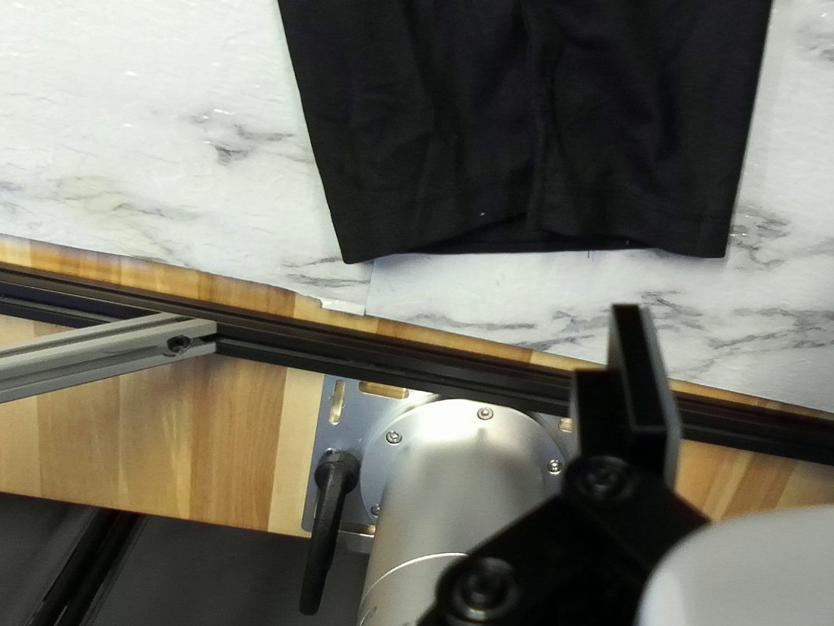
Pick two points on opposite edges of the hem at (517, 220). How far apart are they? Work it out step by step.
Physical size ≈ 19.4 cm
Edges: (343, 223), (730, 218)
Size in the image = √((730 − 343)² + (223 − 218)²) = 387 px
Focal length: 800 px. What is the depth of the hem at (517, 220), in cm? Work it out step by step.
Depth = focal length × physical size ÷ size in the image = 800 × 19.4 ÷ 387 = 40.1 cm
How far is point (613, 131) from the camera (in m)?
0.39
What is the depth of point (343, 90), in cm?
37.3
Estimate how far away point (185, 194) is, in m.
0.40
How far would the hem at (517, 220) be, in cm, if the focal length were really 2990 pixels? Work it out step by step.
Depth = focal length × physical size ÷ size in the image = 2990 × 19.4 ÷ 387 = 149.9 cm
